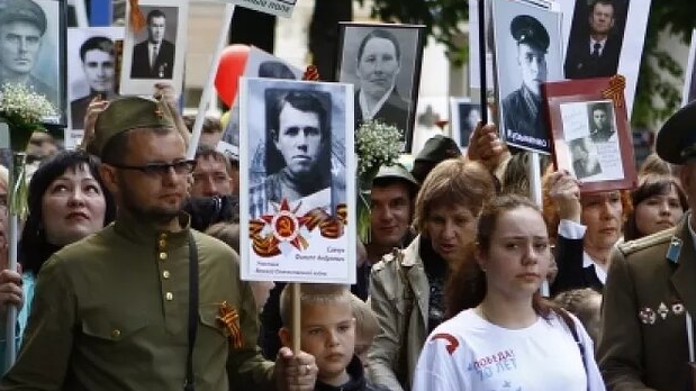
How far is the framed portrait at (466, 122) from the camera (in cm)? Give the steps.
Opposite edges: (465, 97), (465, 146)
Actual size ≈ 30.6 cm
Apparent size = 146 − 97 = 49 px
Focal length ≈ 2350 px
Distance from the camera = focal length × actual size / apparent size = 2350 × 30.6 / 49 = 1467.6 cm
